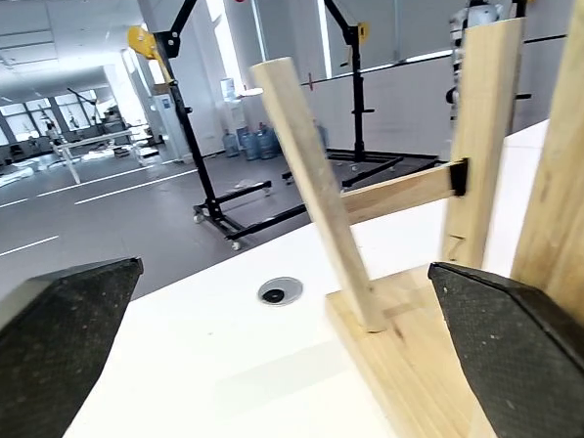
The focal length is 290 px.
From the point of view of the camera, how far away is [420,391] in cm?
20.8

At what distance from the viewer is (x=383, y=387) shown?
21.6cm

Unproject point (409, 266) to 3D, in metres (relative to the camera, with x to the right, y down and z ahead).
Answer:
(0.150, 0.061, 0.374)

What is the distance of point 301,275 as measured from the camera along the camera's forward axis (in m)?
0.39

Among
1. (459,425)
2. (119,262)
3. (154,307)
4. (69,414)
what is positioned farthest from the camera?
(154,307)

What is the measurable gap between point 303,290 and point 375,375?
0.15 meters

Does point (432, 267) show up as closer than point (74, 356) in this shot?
No

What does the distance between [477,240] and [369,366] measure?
13.3 cm

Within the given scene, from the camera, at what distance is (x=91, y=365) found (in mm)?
69

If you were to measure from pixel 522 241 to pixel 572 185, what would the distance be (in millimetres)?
17

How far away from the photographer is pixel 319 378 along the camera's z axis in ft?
0.81

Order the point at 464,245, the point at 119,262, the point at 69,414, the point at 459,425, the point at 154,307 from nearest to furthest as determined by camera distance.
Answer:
the point at 69,414
the point at 119,262
the point at 459,425
the point at 464,245
the point at 154,307

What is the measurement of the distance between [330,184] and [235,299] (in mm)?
226

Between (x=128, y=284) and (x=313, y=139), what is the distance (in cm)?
14.9

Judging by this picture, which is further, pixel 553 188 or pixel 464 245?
pixel 464 245

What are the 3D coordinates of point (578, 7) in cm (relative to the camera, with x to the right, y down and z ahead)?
(6.5, -4.8, 6.9)

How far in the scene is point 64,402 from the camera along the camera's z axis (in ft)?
0.19

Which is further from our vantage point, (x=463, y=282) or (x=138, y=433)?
(x=138, y=433)

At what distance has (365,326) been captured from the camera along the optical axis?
10.35 inches

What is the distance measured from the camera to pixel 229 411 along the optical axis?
0.771ft

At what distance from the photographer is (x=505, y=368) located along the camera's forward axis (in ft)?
0.20

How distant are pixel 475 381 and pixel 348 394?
19.1 centimetres

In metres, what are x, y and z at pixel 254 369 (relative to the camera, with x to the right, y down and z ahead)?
(-0.035, 0.141, 0.269)
